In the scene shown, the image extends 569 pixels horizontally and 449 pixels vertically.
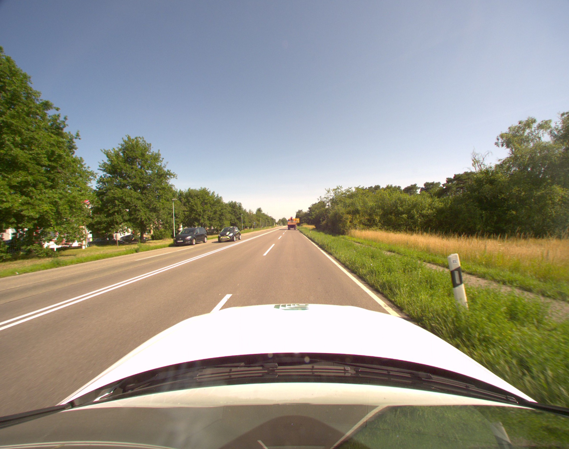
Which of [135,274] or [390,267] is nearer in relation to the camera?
[390,267]

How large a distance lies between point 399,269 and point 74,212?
71.3 ft

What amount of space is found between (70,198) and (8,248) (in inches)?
166

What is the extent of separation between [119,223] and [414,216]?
32.8 meters

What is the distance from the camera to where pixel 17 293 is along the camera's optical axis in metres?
5.43

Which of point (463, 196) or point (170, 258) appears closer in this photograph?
point (170, 258)

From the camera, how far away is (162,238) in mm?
42994

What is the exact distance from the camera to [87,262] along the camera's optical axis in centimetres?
1158

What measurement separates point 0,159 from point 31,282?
468 inches

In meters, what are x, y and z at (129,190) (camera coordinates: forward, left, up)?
(24.49, 18.27, 3.73)

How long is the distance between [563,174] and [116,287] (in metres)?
28.9

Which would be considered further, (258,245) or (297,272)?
(258,245)

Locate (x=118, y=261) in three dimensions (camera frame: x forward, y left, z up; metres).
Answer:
(11.15, 8.90, -1.95)

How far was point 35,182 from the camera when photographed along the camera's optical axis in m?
13.6

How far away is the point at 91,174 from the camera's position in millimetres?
24542

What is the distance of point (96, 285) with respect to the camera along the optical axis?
565cm

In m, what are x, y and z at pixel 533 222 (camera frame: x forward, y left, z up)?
(16.63, -19.17, 0.08)

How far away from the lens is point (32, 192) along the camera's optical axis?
13.3m

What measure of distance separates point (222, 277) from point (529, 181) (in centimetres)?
2411

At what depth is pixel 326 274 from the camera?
6.50 m

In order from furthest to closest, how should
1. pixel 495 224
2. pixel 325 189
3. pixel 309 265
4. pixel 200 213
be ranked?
1. pixel 325 189
2. pixel 200 213
3. pixel 495 224
4. pixel 309 265

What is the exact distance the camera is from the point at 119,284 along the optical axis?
5679 millimetres

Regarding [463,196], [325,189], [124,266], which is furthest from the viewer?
[325,189]
